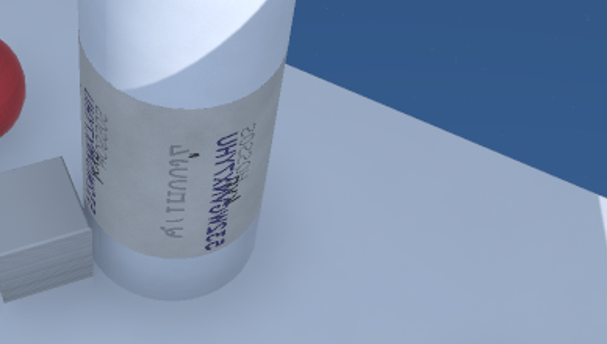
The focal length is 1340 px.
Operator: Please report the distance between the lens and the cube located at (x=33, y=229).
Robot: Approx. 24.4 in.
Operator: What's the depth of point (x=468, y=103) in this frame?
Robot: Approx. 77.8 in.
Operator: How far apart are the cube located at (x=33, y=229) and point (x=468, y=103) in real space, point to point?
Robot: Approx. 55.6 in.
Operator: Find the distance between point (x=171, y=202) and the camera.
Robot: Approx. 23.1 in.
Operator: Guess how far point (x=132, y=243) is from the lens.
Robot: Approx. 24.5 in.
